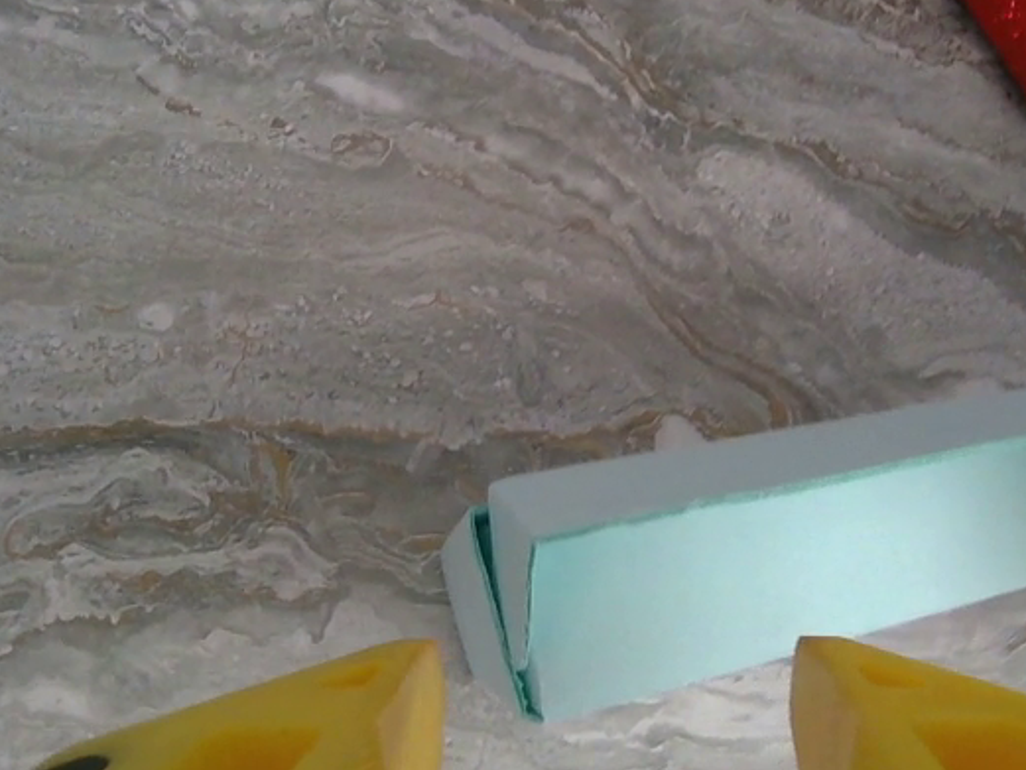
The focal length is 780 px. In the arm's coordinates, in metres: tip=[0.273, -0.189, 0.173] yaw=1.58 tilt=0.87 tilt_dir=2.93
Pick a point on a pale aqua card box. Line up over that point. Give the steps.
Pale aqua card box: pixel (623, 579)
Spot straight below the gripper: (541, 694)
Gap right in the picture ≈ 0.013 m
Gap up in the picture ≈ 0.020 m
Picture right, in the arm's axes = (cos(yaw), sin(yaw)) = (cos(1.58), sin(1.58)) = (-0.009, 1.000)
Picture up, in the arm's axes = (-sin(yaw), cos(yaw)) = (-1.000, -0.009)
Move = gap right × picture right + gap up × picture up = 0.013 × (-0.009, 1.000) + 0.020 × (-1.000, -0.009) = (-0.020, 0.013) m
Goal = tip + move = (0.273, -0.189) + (-0.020, 0.013) = (0.253, -0.176) m
Distance to move = √((-0.020)² + 0.013²) = 0.024 m
Already lined up (within 0.02 m)? 0.024 ≥ 0.02, so no
